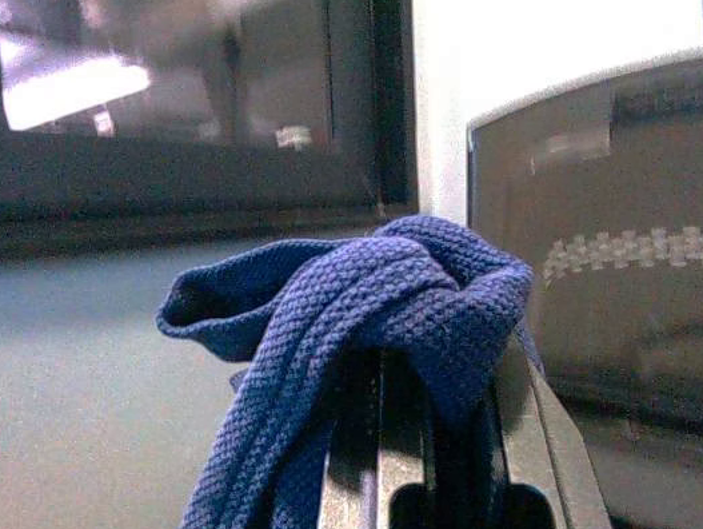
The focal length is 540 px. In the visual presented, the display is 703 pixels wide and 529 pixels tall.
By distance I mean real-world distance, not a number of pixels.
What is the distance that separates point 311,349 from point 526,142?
0.518 meters

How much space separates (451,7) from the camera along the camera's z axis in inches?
29.48

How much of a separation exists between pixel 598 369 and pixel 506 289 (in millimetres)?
481

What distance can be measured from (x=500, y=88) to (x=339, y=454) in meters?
0.707

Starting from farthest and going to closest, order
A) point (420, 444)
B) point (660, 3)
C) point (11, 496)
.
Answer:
point (660, 3), point (11, 496), point (420, 444)

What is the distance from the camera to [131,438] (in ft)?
1.492

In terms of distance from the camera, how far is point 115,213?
0.458m

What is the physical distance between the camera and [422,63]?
779mm

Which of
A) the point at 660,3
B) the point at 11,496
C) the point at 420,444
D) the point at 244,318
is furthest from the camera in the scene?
the point at 660,3

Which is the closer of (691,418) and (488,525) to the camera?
(488,525)

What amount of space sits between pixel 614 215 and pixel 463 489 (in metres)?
0.466

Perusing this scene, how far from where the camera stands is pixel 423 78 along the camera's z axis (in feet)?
2.547

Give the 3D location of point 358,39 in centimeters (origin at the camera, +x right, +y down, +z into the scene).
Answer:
(1.0, -31.5, 74.1)

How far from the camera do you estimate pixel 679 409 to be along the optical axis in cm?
44.8

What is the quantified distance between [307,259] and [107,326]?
1.270 feet

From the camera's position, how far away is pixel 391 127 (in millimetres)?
756

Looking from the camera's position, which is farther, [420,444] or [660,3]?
[660,3]

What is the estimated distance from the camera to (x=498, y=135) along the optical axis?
22.39 inches

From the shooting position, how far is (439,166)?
0.762 m

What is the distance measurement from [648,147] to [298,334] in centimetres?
48.0

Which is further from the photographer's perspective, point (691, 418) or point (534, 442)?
point (691, 418)

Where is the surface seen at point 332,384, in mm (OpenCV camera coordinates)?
(-3, 17, 79)

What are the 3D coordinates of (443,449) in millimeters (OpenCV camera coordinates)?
(13, 26, 76)
